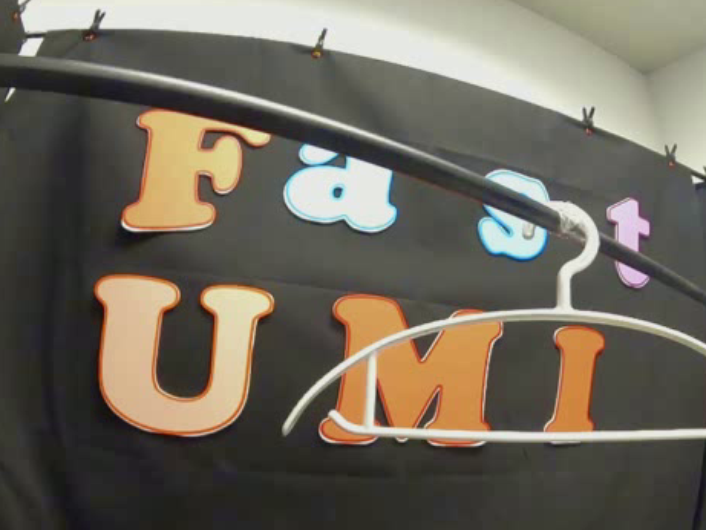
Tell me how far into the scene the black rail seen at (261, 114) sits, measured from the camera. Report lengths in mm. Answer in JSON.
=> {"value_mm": 218}
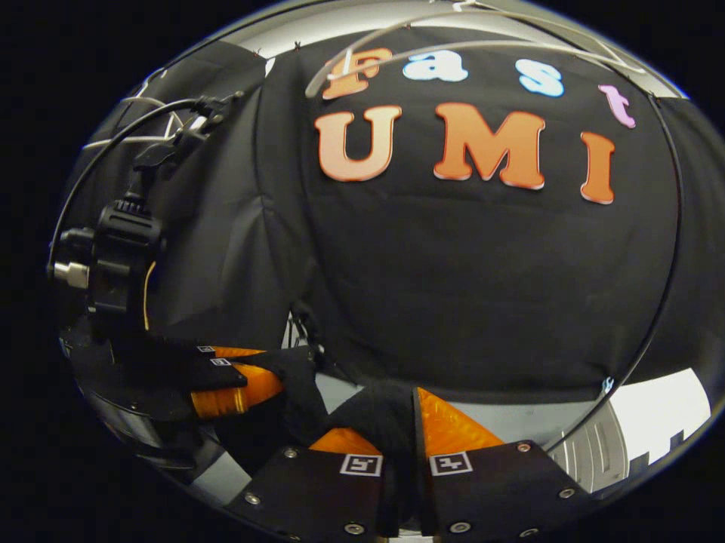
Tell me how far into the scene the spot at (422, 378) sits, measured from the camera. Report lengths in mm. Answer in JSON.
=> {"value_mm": 1038}
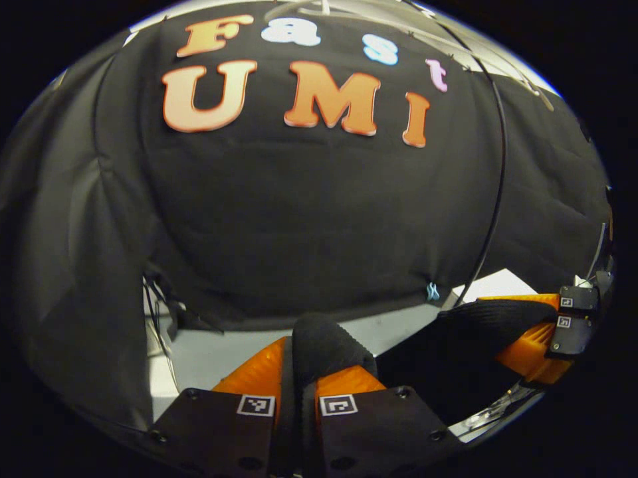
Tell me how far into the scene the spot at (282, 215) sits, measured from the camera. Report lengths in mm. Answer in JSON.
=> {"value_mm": 753}
